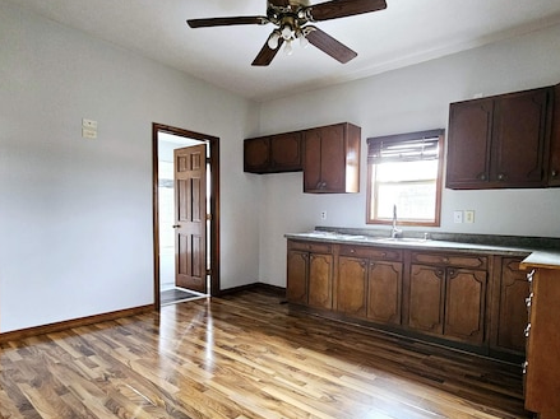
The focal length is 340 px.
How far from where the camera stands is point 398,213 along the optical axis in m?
3.65

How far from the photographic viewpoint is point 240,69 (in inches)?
158

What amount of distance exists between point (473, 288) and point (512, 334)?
1.39 ft

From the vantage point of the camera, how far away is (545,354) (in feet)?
5.23

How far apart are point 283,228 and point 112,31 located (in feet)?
9.52

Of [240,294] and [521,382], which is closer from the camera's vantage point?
[521,382]

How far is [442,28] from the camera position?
2928mm

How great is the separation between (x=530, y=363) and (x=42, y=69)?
431 cm

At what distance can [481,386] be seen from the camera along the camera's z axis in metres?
2.09

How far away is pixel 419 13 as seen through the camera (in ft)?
8.97

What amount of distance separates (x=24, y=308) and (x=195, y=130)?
2562mm

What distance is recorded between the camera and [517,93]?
8.75 feet

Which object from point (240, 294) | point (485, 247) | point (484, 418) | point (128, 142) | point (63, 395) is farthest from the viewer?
point (240, 294)

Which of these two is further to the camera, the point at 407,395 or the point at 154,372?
the point at 154,372

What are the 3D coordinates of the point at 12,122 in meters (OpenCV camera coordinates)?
(-2.23, -0.71, 3.09)

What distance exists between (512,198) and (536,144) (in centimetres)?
53

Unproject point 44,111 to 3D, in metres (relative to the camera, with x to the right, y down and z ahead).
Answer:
(-2.08, -0.85, 3.26)

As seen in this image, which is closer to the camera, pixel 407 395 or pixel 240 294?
pixel 407 395

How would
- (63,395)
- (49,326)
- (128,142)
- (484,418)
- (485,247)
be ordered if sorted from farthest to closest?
(128,142), (49,326), (485,247), (63,395), (484,418)

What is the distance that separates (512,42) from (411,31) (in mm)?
914

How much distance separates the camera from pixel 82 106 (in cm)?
348

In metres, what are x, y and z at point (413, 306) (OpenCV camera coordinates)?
(1.22, 0.89, 2.89)

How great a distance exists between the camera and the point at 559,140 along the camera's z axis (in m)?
2.38
